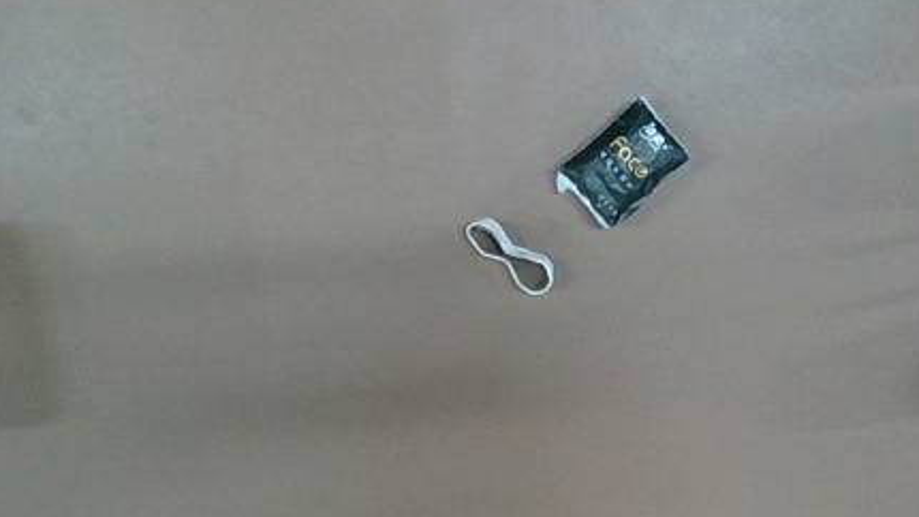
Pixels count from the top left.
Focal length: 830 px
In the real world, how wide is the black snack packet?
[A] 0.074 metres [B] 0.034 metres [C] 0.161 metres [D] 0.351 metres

[A] 0.074 metres

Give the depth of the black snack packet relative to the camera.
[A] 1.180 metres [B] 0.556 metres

[B] 0.556 metres

